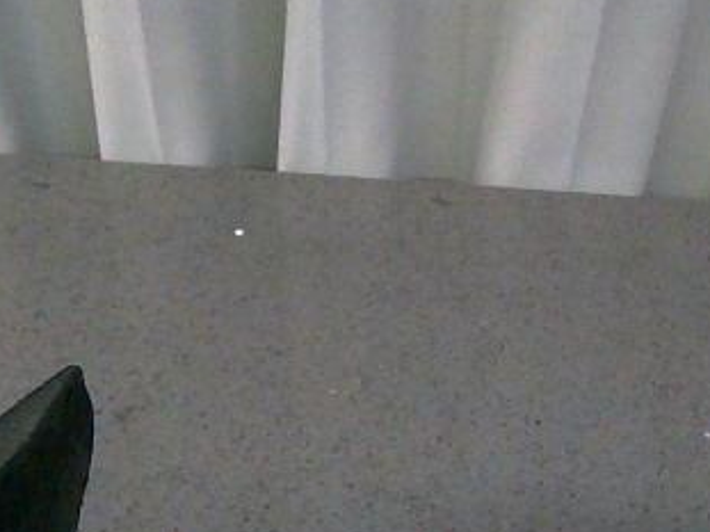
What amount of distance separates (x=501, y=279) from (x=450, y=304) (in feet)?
0.144

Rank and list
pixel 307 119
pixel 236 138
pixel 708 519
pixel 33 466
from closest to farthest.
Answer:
1. pixel 33 466
2. pixel 708 519
3. pixel 307 119
4. pixel 236 138

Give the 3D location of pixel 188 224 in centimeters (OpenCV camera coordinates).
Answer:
(-11.2, -2.8, 61.7)

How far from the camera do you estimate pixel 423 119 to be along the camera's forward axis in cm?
65.6

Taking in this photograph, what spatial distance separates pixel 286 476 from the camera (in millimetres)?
439

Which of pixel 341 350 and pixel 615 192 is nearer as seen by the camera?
pixel 341 350

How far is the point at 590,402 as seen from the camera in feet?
1.587

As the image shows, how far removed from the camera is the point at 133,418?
0.468 metres

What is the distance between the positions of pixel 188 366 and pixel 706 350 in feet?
0.961

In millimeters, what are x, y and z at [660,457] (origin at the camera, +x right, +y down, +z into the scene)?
(152, 95, 454)

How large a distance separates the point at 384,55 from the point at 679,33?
0.635 ft

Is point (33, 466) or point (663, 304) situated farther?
point (663, 304)

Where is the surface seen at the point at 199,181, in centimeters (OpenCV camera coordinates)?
(-11.2, -6.2, 66.3)

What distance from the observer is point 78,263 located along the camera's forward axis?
577mm

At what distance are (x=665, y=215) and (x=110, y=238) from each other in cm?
38.2

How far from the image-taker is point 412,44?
2.017ft

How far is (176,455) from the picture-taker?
449 mm

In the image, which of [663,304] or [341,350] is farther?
[663,304]

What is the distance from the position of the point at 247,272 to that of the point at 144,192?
125 millimetres

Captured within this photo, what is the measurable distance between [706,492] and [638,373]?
0.083 metres

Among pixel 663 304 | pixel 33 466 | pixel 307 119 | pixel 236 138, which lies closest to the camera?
pixel 33 466

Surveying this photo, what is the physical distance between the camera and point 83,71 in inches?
26.07

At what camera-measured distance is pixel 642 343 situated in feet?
1.723
